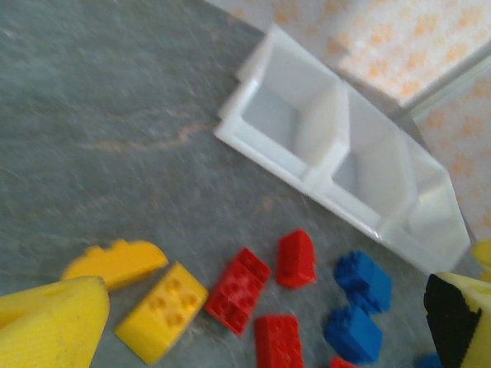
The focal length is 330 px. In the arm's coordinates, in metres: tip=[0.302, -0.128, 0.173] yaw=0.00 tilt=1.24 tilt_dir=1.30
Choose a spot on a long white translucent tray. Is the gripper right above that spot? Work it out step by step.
Long white translucent tray: pixel (292, 116)
Spot straight below the gripper: (101, 365)
Gap right in the image ≈ 0.164 m
Gap up in the image ≈ 0.326 m
Image right, in the arm's axes = (cos(yaw), sin(yaw)) = (cos(0.00), sin(0.00)) = (1.000, 0.000)
Image up, in the arm's axes = (-sin(yaw), cos(yaw)) = (0.000, 1.000)
Move = gap right * image right + gap up * image up = 0.164 * (1.000, 0.000) + 0.326 * (0.000, 1.000) = (0.164, 0.326) m
Target = tip + move = (0.302, -0.128) + (0.164, 0.326) = (0.466, 0.198) m
Length of the move = sqrt(0.164^2 + 0.326^2) = 0.365 m
Lined up (within 0.02 m)? 0.365 >= 0.02, so no
